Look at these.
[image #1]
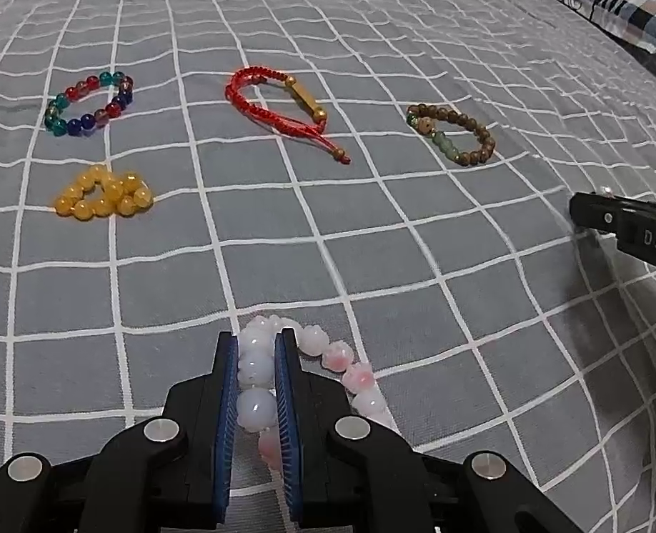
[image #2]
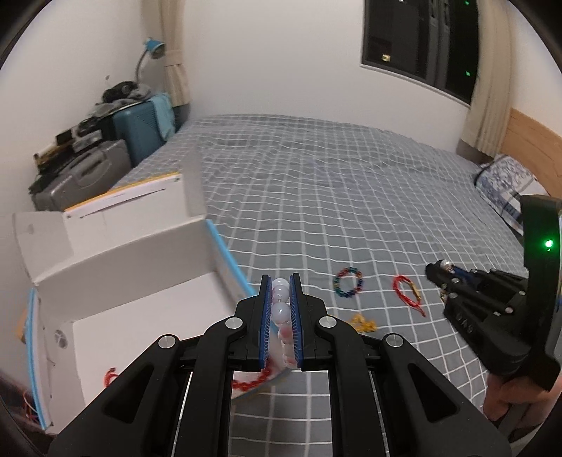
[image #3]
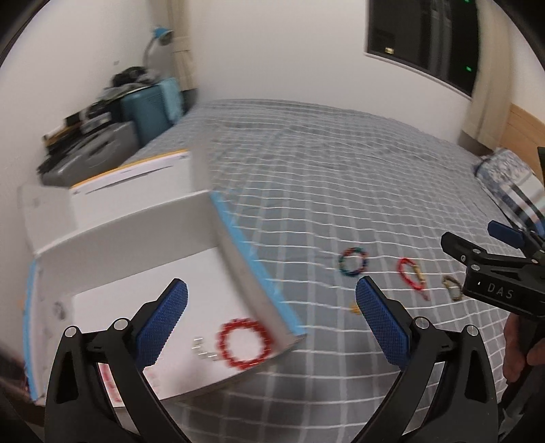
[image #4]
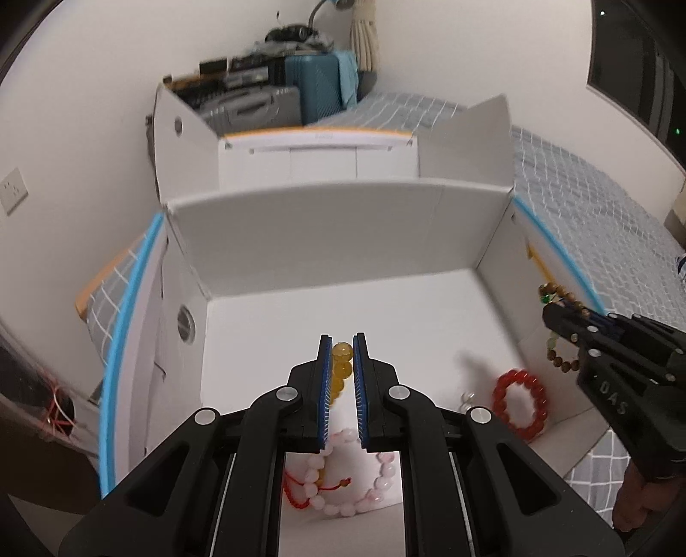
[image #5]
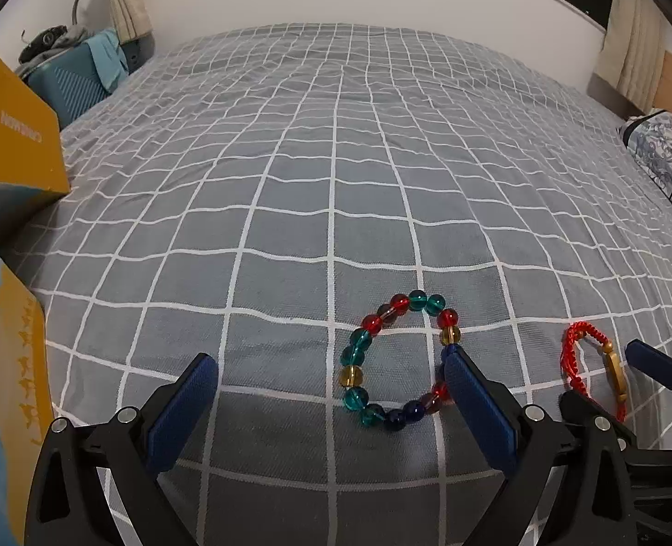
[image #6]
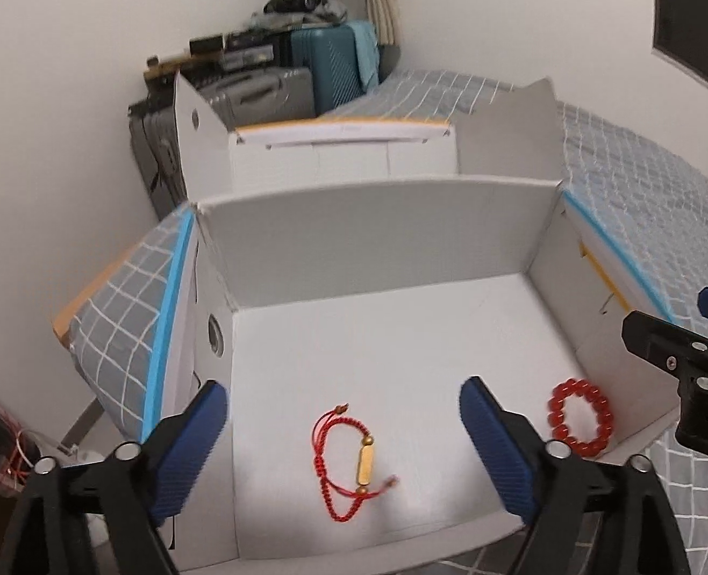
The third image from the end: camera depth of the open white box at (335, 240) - 23.5 centimeters
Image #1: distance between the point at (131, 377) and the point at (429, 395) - 11.8 centimeters
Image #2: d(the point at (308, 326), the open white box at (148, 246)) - 27.7 centimeters
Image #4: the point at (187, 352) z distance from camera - 18.7 centimeters
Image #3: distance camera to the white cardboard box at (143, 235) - 27.2 centimeters
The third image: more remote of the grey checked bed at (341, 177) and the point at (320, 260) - the grey checked bed at (341, 177)
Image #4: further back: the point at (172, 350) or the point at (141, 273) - the point at (172, 350)
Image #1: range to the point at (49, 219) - 18.3 centimeters
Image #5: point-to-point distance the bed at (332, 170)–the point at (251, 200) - 6.7 centimeters
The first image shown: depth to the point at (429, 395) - 17.1 centimeters
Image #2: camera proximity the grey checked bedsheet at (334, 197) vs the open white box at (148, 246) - the open white box
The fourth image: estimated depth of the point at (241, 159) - 36.7 centimeters
